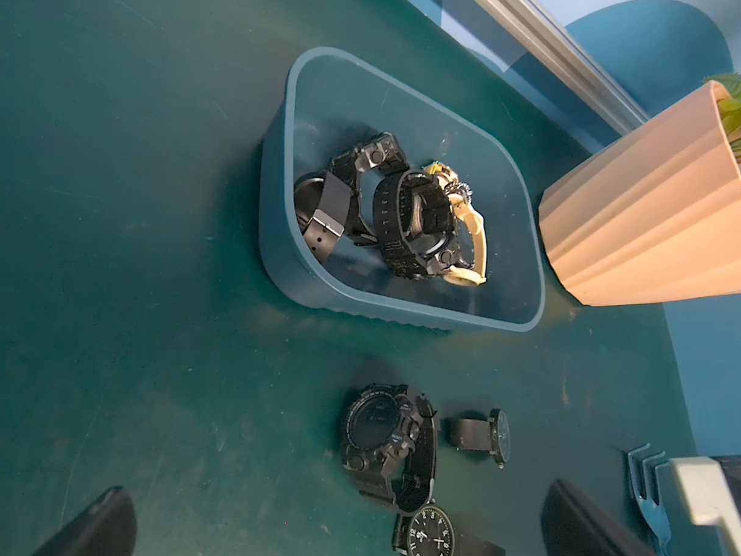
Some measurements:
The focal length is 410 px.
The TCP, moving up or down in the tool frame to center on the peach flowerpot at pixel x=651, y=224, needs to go 68 millimetres down.
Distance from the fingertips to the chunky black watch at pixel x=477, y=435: 249 millimetres.
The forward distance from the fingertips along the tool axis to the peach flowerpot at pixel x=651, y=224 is 286 millimetres.
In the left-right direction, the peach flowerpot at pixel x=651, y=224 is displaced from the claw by 292 millimetres to the right.
